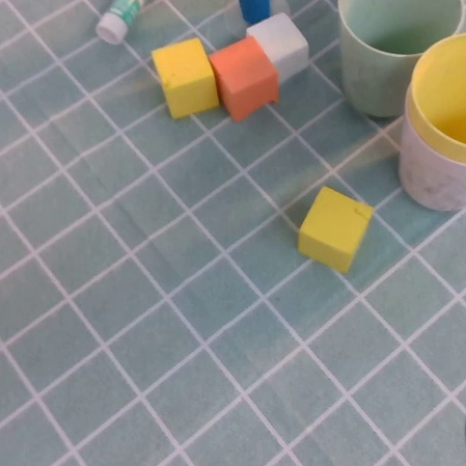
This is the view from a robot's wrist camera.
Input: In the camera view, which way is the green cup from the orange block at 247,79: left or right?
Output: Right.
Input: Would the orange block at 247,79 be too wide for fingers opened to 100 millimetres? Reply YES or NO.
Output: NO.
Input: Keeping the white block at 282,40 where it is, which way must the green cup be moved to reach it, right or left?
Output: Left.
